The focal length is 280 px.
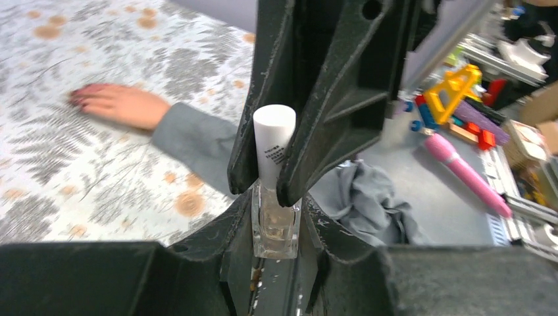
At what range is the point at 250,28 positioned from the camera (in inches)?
28.49

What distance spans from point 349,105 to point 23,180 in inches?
17.77

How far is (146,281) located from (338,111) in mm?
95

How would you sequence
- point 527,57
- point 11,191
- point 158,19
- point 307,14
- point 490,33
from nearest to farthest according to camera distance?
point 307,14 → point 11,191 → point 158,19 → point 527,57 → point 490,33

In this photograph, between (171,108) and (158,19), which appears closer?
(171,108)

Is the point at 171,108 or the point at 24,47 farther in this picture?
the point at 24,47

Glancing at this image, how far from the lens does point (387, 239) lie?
1.459 feet

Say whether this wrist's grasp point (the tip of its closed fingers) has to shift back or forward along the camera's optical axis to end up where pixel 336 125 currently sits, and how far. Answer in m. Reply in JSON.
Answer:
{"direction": "back", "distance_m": 0.029}

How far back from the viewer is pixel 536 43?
1.071 m

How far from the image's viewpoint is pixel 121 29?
1.905 ft

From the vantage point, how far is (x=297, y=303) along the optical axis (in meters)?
0.393

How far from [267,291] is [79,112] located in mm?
405

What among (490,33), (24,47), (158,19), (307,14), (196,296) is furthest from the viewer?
(490,33)

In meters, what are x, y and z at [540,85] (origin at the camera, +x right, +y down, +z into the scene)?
(1.047, -0.302, 1.126)

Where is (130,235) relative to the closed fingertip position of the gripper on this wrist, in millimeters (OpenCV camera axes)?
(-198, 81, 227)

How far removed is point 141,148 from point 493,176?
0.792m

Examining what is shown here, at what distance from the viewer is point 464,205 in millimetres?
607

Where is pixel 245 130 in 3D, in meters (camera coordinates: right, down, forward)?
(-0.013, -0.012, 0.110)

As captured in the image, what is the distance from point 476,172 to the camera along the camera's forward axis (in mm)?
681

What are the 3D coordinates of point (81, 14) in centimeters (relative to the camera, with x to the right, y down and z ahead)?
(-40.4, -29.7, 56.9)

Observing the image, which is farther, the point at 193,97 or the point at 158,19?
the point at 158,19

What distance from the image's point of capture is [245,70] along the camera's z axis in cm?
62.8

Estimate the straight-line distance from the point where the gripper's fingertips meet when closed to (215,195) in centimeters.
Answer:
31.4

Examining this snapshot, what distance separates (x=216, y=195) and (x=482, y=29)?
1.397 meters

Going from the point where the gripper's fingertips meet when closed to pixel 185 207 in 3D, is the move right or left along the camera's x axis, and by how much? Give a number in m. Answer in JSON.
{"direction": "left", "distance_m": 0.138}

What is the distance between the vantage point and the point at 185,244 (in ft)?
0.254

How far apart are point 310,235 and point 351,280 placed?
42 mm
